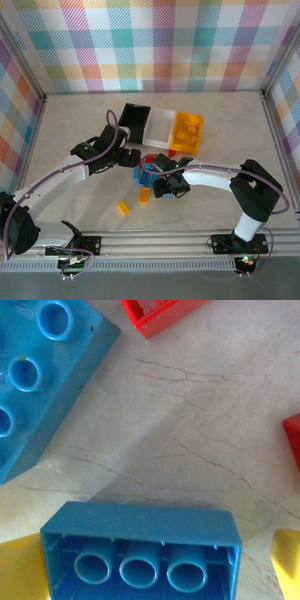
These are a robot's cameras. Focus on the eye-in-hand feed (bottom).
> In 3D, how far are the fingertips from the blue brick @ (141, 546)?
My estimate: 1.6 cm.
